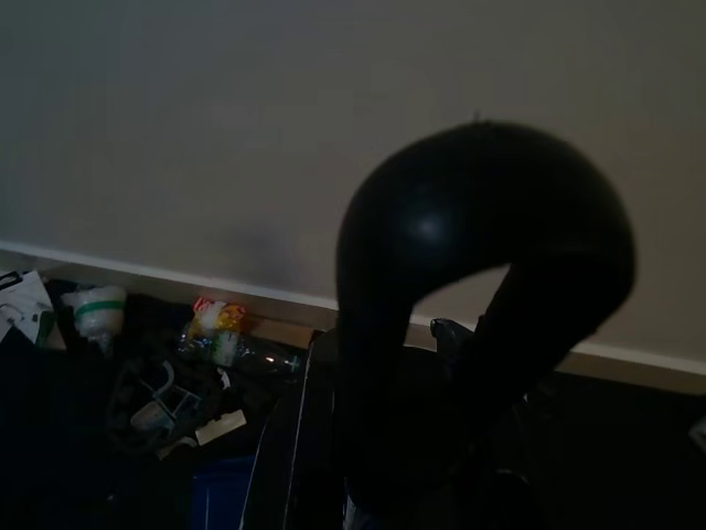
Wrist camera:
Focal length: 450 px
The spot at 276,421 appears at a camera distance of 7 cm.
The spot at 266,155 appears at a camera distance of 48 cm.
The spot at 297,114 appears at a camera distance of 43 cm.
The spot at 150,325 appears at a camera distance of 79 cm.
